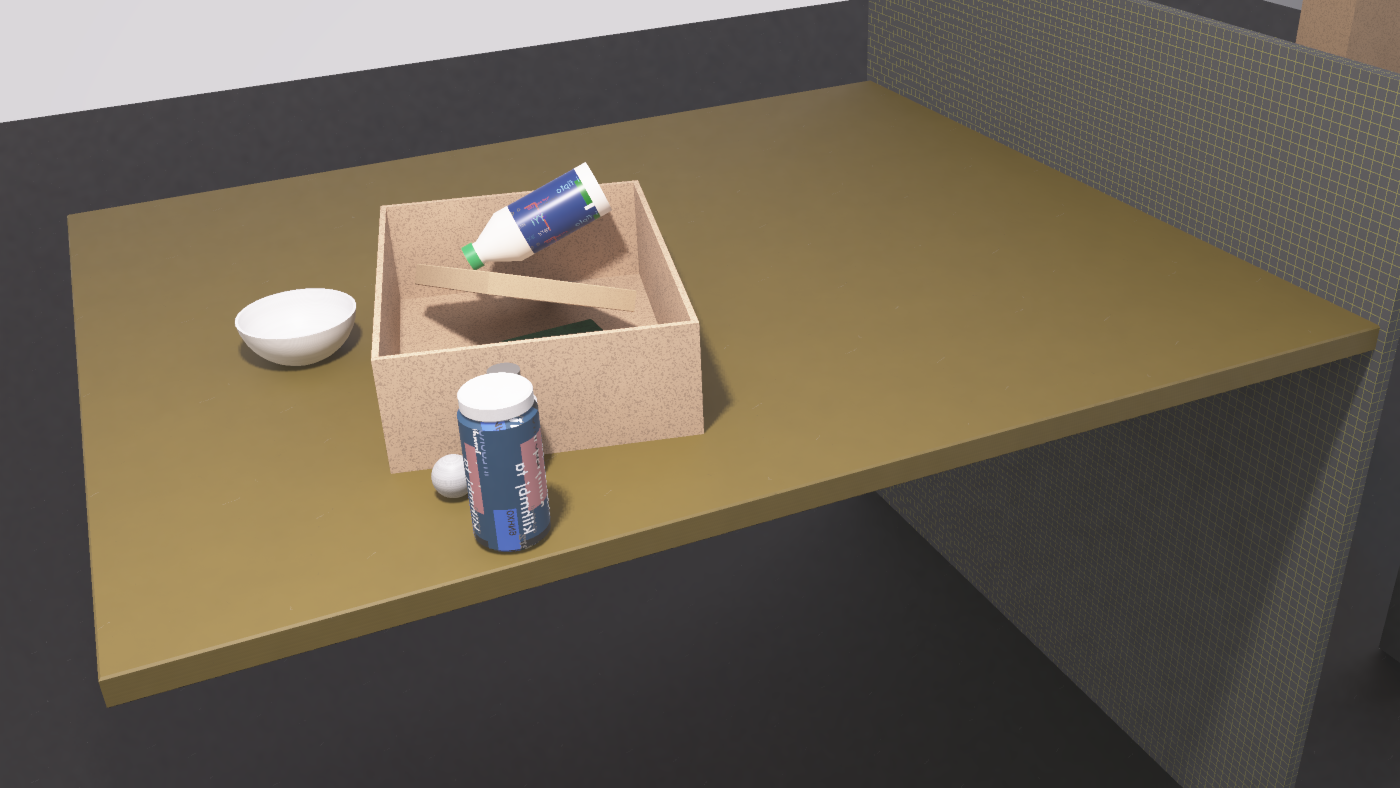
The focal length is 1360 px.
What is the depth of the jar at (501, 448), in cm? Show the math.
True span ≈ 15.2 cm
Opposite edges: (493, 373), (513, 551)
Span in pixels = √((513 − 493)² + (551 − 373)²) = 179 px
Distance = focal length × true span / span in pixels = 1360 × 15.2 / 179 = 115.5 cm
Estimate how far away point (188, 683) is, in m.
1.068
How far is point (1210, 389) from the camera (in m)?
1.402
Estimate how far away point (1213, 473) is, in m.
1.769
